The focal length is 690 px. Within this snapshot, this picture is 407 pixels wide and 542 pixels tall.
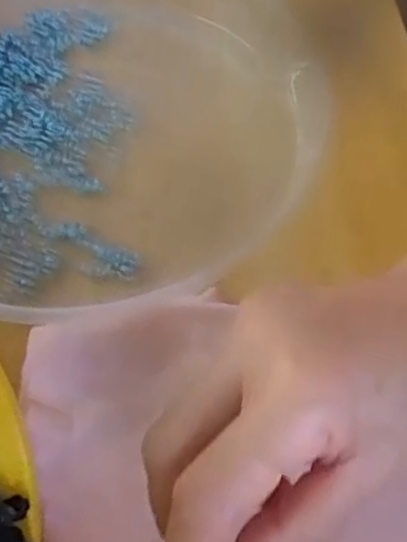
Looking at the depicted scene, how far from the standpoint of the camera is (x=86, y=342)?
0.911 ft

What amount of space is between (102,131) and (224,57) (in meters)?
0.086

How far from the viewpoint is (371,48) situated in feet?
1.220

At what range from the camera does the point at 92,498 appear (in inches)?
10.43

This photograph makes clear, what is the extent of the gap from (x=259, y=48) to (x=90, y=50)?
0.315 feet

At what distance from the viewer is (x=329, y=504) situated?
22.1 centimetres

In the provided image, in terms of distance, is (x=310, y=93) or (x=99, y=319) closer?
(x=99, y=319)

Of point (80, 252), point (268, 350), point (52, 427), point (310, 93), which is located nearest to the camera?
point (268, 350)

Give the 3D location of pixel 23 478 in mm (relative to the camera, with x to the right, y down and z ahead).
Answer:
(-66, 75, 258)

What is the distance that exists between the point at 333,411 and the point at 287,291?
1.73 inches

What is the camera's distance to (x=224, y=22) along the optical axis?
1.254 feet

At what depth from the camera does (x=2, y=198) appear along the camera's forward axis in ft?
1.092

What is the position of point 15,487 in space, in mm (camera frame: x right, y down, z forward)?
(-69, 79, 259)

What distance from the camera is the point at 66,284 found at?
0.310 metres

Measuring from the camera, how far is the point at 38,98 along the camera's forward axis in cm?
36.3

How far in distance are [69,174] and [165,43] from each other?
0.338 feet

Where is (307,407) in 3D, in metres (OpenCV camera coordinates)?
(0.029, 0.038, 0.200)

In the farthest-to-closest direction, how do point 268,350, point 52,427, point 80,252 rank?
point 80,252, point 52,427, point 268,350

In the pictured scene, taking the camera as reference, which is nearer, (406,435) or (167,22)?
(406,435)

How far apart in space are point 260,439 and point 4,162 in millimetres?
211

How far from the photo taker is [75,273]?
31.3 cm

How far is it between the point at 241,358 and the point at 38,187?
16.9 cm
